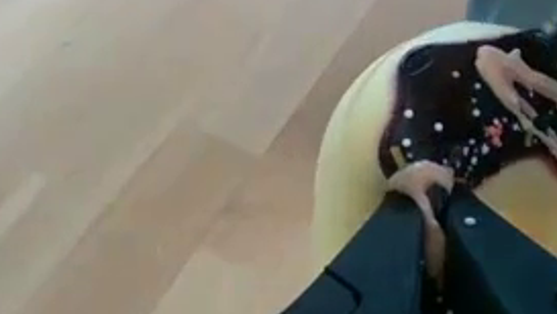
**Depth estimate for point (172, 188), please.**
Close to 12.1 inches.

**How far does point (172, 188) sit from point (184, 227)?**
Looks like 0.8 inches.

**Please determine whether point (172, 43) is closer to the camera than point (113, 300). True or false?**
false

